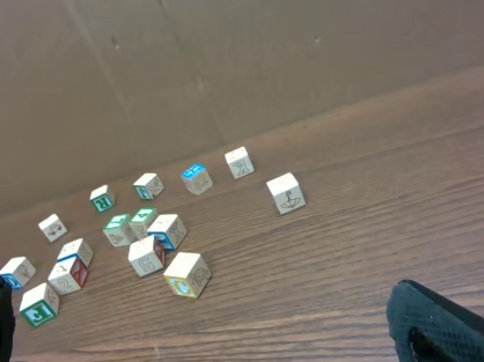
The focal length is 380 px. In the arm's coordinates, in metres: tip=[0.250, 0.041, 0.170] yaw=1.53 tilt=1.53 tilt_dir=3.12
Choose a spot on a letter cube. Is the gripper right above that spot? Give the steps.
Letter cube: pixel (188, 272)
Spot straight below the gripper: below the picture
Gap right in the picture ≈ -0.092 m
Gap up in the picture ≈ 0.201 m
Picture right, in the arm's axes = (cos(yaw), sin(yaw)) = (cos(1.53), sin(1.53)) = (0.041, 0.999)
Picture up, in the arm's axes = (-sin(yaw), cos(yaw)) = (-0.999, 0.041)
Move = gap right × picture right + gap up × picture up = -0.092 × (0.041, 0.999) + 0.201 × (-0.999, 0.041) = (-0.205, -0.084) m
New position = tip + move = (0.250, 0.041) + (-0.205, -0.084) = (0.045, -0.043) m
Length of the move = √((-0.205)² + (-0.084)²) = 0.222 m
Lined up (within 0.02 m)? 0.222 ≥ 0.02, so no
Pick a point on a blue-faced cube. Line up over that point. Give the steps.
Blue-faced cube: pixel (196, 178)
Spot straight below the gripper: below the picture
Gap right in the picture ≈ -0.095 m
Gap up in the picture ≈ 0.393 m
Picture right, in the arm's axes = (cos(yaw), sin(yaw)) = (cos(1.53), sin(1.53)) = (0.041, 0.999)
Picture up, in the arm's axes = (-sin(yaw), cos(yaw)) = (-0.999, 0.041)
Move = gap right × picture right + gap up × picture up = -0.095 × (0.041, 0.999) + 0.393 × (-0.999, 0.041) = (-0.397, -0.079) m
New position = tip + move = (0.250, 0.041) + (-0.397, -0.079) = (-0.147, -0.038) m
Length of the move = √((-0.397)² + (-0.079)²) = 0.405 m
Lined up already (within 0.02 m)? 0.405 ≥ 0.02, so no
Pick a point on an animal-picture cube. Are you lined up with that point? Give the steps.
Animal-picture cube: pixel (147, 252)
Spot straight below the gripper: below the picture
Gap right in the picture ≈ -0.145 m
Gap up in the picture ≈ 0.253 m
Picture right, in the arm's axes = (cos(yaw), sin(yaw)) = (cos(1.53), sin(1.53)) = (0.041, 0.999)
Picture up, in the arm's axes = (-sin(yaw), cos(yaw)) = (-0.999, 0.041)
Move = gap right × picture right + gap up × picture up = -0.145 × (0.041, 0.999) + 0.253 × (-0.999, 0.041) = (-0.259, -0.134) m
New position = tip + move = (0.250, 0.041) + (-0.259, -0.134) = (-0.009, -0.093) m
Length of the move = √((-0.259)² + (-0.134)²) = 0.292 m
Lined up (within 0.02 m)? 0.292 ≥ 0.02, so no
